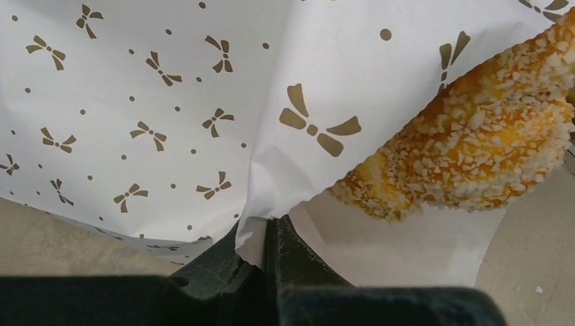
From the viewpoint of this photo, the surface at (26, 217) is 34.2 centimeters away.
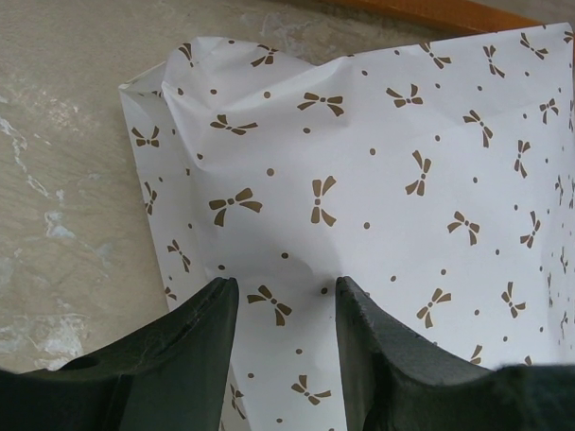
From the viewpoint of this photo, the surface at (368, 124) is 16.0 centimeters away.
